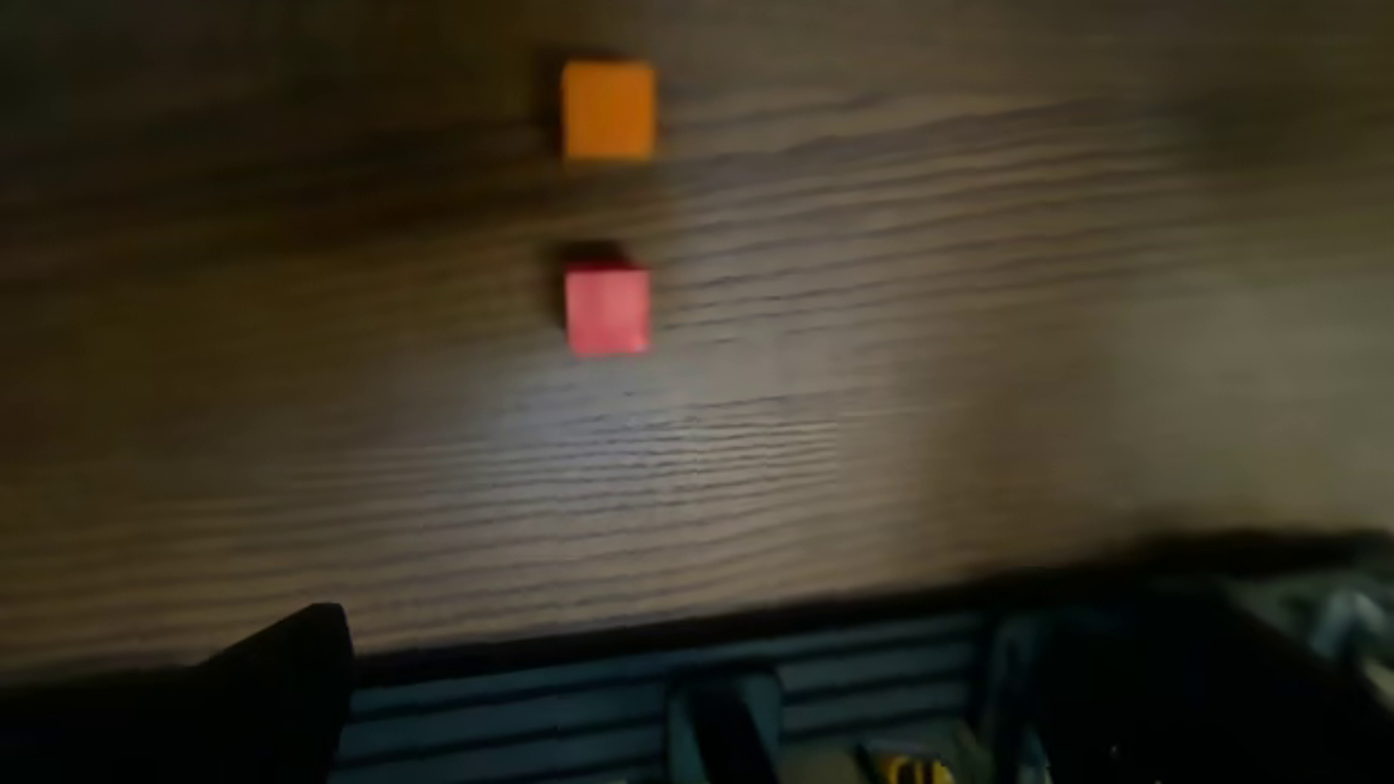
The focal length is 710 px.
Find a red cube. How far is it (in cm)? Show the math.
Location: (606, 284)
Edge pixels: (607, 264), (607, 353)
Size in pixels = 353 - 264 = 89 px
True size ≈ 2.8 cm
Depth = focal length × true size / size in pixels = 710 × 2.8 / 89 = 22.3 cm
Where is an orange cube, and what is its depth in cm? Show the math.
Location: (606, 88)
Edge pixels: (608, 62), (608, 157)
Size in pixels = 157 - 62 = 95 px
True size ≈ 2.6 cm
Depth = focal length × true size / size in pixels = 710 × 2.6 / 95 = 19.4 cm
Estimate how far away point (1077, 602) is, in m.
0.326
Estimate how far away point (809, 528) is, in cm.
29.1
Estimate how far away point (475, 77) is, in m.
0.217
